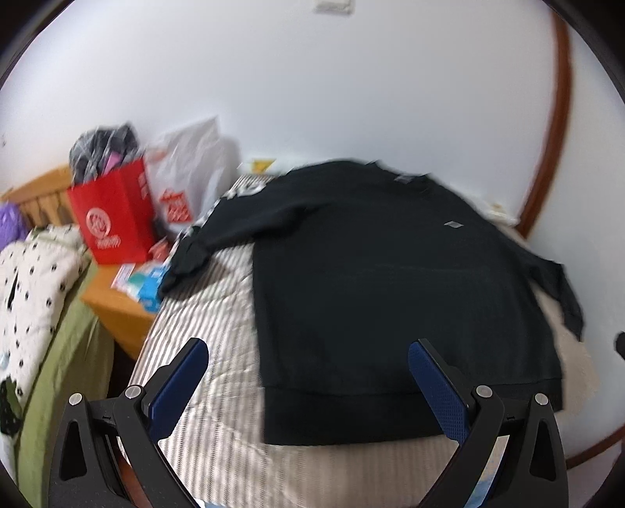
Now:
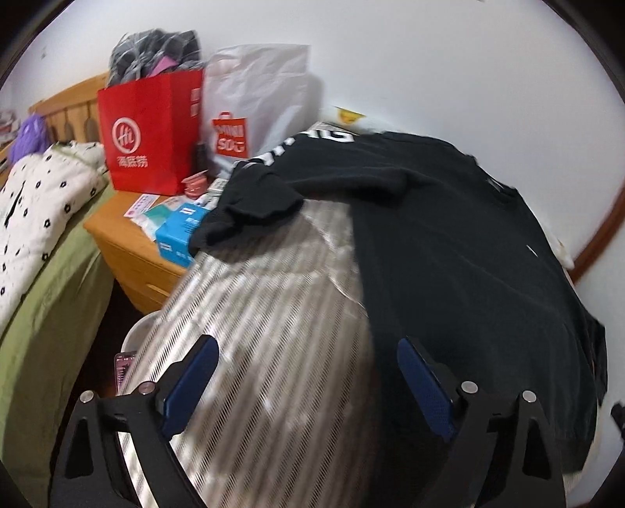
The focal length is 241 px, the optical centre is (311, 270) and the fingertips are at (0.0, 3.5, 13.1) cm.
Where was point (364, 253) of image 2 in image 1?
[267, 276]
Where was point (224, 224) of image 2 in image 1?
[171, 280]
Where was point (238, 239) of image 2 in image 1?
[181, 286]
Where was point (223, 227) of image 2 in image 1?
[171, 281]
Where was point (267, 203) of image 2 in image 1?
[192, 261]
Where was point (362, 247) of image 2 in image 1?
[265, 272]
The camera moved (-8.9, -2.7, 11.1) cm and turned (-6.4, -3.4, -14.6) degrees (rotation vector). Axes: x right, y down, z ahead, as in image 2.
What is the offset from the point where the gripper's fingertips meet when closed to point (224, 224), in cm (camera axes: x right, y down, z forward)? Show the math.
Same point in image 1: (171, 280)
Lens distortion: too large to triangulate
Depth ≈ 16.1 cm
Right of the camera ≈ -6.1 cm
Down from the camera ≈ -3.3 cm
Offset = (right, down, depth) - fingertips = (-6.1, -3.3, 16.1) - (0.0, 3.5, 13.1) = (-6.1, -6.8, 3.0) cm
Between the fingers? no
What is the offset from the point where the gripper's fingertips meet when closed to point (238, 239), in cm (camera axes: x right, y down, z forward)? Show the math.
Same point in image 1: (181, 286)
Lens distortion: too large to triangulate
Depth ≈ 17.1 cm
Right of the camera ≈ -5.4 cm
Down from the camera ≈ -2.3 cm
Offset = (right, down, depth) - fingertips = (-5.4, -2.3, 17.1) - (0.0, 3.5, 13.1) = (-5.4, -5.8, 4.0) cm
Between the fingers? no
